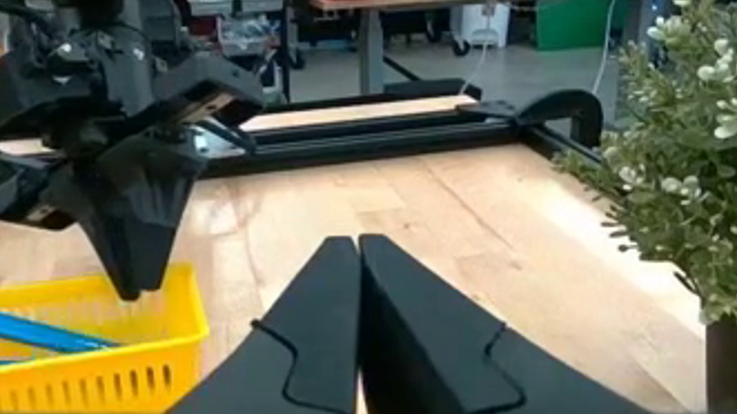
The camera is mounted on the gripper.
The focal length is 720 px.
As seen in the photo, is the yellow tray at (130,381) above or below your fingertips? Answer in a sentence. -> The yellow tray at (130,381) appears below the fingertips in the photo.
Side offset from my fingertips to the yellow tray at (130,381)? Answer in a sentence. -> To line the gripper up with the yellow tray at (130,381), it needs to move 79 mm to the left.
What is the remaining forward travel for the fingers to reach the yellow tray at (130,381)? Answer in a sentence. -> Measured along the approach axis, the fingertips are short of the yellow tray at (130,381) by 162 mm.
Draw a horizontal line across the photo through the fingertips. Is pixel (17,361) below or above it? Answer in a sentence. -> Pixel (17,361) appears below the fingertips in the photo.
